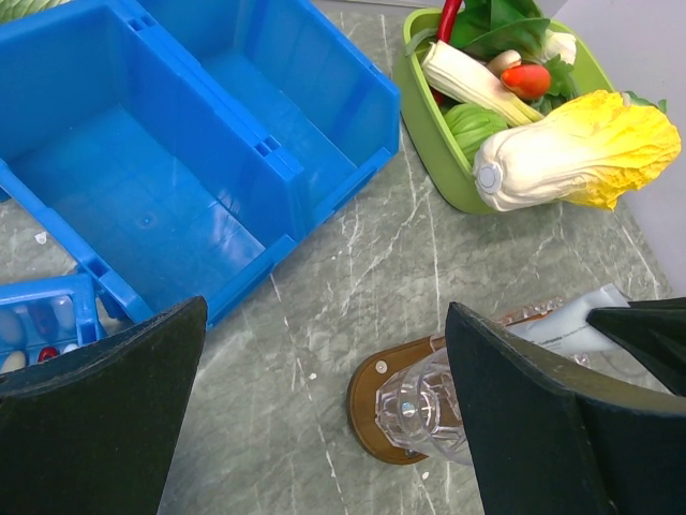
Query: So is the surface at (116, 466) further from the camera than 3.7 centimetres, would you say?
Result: yes
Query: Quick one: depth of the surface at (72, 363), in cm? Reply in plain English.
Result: Estimated at 8.7 centimetres.
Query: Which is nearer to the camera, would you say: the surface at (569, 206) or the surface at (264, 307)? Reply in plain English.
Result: Going with the surface at (264, 307).
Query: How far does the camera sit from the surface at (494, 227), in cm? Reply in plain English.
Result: Approximately 53.9 centimetres.
